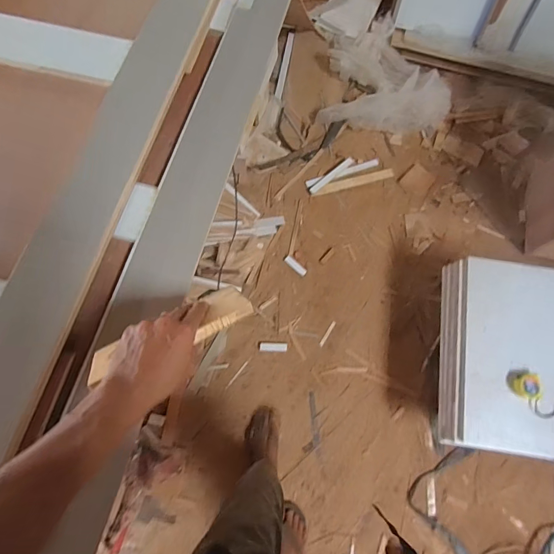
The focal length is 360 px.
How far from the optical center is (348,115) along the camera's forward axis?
5.189 ft

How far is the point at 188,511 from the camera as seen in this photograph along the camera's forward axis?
3.880 feet

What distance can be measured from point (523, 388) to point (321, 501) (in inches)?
28.37

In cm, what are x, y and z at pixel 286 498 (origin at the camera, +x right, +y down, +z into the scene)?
(3.6, 72.1, 118.5)

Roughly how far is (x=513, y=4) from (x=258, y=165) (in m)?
1.348

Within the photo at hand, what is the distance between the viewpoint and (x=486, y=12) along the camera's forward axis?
153.3 centimetres

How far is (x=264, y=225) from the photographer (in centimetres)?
143.6

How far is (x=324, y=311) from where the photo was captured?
136.2 cm

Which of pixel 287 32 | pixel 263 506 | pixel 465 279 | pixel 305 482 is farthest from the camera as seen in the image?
pixel 287 32

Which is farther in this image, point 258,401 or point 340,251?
point 340,251

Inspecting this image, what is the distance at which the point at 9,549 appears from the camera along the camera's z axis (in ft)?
0.984

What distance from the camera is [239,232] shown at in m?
1.402

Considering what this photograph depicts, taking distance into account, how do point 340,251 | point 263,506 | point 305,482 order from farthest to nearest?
point 340,251
point 305,482
point 263,506

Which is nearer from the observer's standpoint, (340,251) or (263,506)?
(263,506)

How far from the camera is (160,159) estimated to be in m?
0.653

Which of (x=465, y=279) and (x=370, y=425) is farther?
(x=370, y=425)

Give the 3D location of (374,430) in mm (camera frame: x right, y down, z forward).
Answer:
(344, 535, 1241)

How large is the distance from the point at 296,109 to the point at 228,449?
1417 mm

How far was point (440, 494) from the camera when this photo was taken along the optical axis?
117.6 cm

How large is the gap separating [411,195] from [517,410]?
2.901 ft

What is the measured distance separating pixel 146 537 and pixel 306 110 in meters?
1.713

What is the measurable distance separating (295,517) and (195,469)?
0.360m

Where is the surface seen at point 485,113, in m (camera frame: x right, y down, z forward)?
(0.958, -0.754, 1.558)
